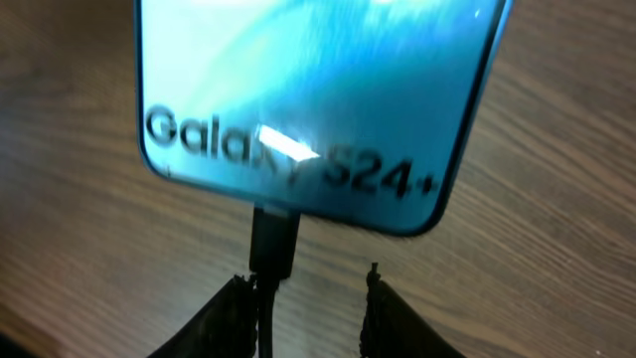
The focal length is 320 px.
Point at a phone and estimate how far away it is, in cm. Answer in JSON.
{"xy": [308, 95], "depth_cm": 6.8}
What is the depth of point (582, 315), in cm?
21.5
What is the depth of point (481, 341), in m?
0.222
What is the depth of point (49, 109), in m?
0.249
